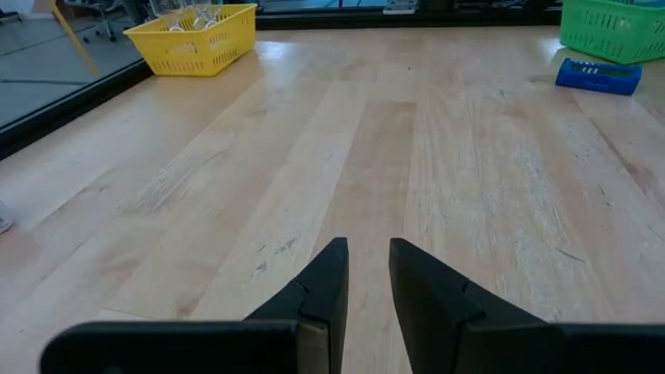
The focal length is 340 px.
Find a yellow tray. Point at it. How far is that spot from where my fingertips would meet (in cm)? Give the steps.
Where the fingertips would meet: at (366, 249), depth ≈ 11.0 cm
Yellow tray: at (190, 52), depth ≈ 40.1 cm
Forward = object depth − fingertip depth = 40.1 − 11.0 = 29.1 cm
Right of the fingertips ≈ -18.4 cm
Down from the fingertips ≈ -18.5 cm
Distance = √(forward² + right² + down²) = √(29.1² + (-18.4)² + (-18.5)²) = 39.1 cm
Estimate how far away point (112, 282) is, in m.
0.18
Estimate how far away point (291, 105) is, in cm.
33.7
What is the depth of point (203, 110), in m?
0.34
